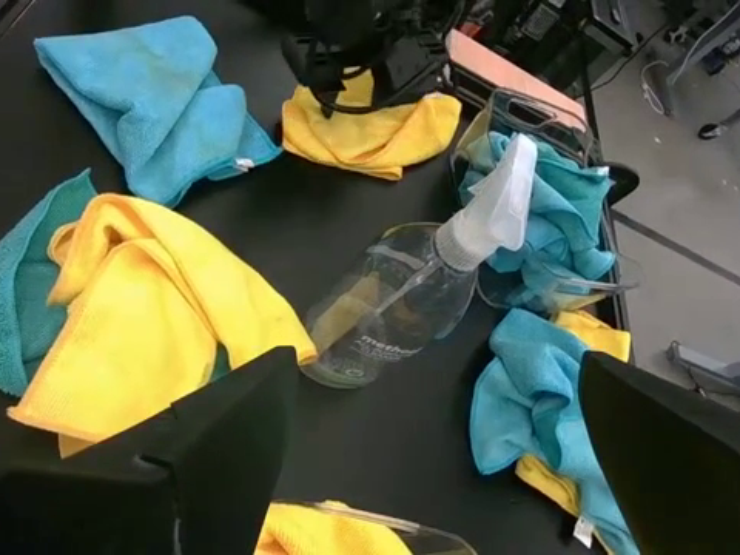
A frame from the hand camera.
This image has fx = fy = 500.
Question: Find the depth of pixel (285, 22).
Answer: About 629 millimetres.

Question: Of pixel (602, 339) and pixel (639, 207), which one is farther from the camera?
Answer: Pixel (639, 207).

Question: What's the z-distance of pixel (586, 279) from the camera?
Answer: About 556 millimetres.

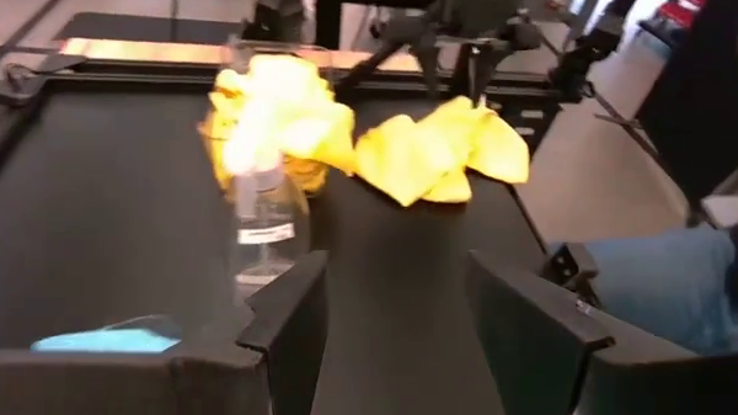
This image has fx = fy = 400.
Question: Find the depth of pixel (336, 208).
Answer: About 545 millimetres.

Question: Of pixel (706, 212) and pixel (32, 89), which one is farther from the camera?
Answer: Pixel (706, 212).

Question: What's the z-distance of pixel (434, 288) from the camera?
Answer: About 475 millimetres.

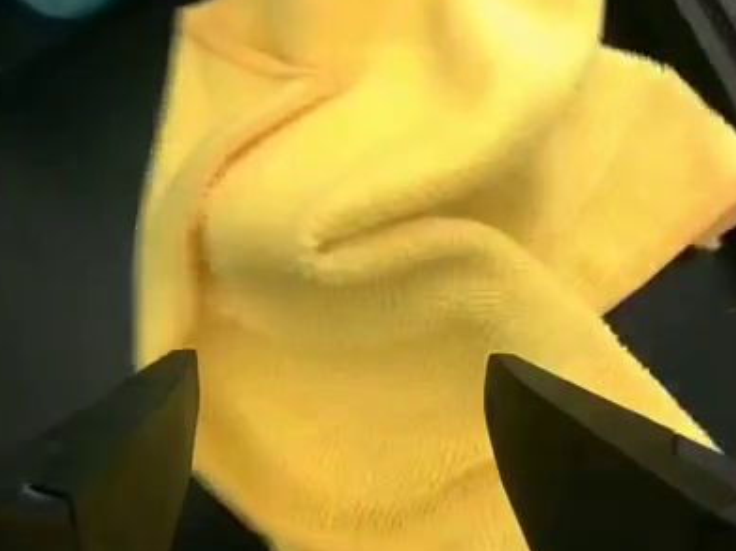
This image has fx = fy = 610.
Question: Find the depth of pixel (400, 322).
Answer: About 146 millimetres.

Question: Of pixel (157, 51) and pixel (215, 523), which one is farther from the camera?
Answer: Pixel (157, 51).

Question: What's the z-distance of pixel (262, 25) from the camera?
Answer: About 174 millimetres.

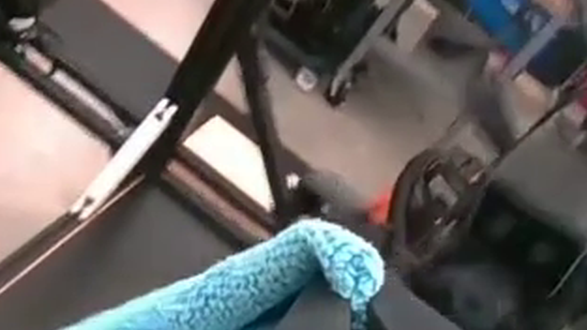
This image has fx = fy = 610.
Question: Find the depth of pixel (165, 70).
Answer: About 848 millimetres.

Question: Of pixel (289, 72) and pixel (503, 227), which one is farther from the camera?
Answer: Pixel (289, 72).

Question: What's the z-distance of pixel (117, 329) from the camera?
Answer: About 97 millimetres.

